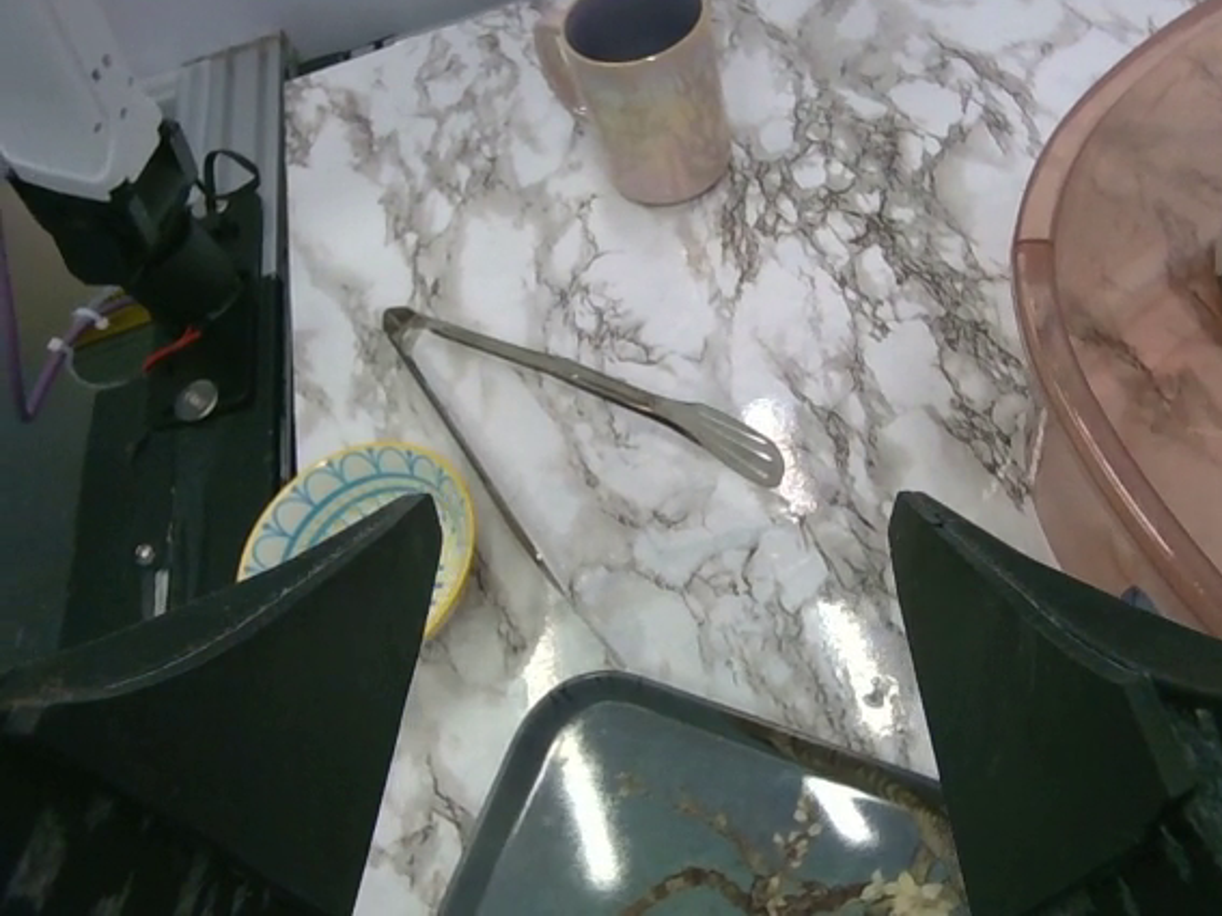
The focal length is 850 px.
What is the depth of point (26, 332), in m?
0.601
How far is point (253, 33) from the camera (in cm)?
73.1
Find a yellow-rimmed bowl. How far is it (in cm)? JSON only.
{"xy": [356, 479], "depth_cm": 44.5}
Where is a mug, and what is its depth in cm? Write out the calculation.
Location: (677, 141)
Edges: (593, 124), (713, 48)
Span in pixels = sqrt((713 - 593)**2 + (124 - 48)**2) = 142 px
Actual span ~ 8.5 cm
Depth = focal length * actual span / span in pixels = 850 * 8.5 / 142 = 50.9 cm
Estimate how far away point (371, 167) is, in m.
0.631
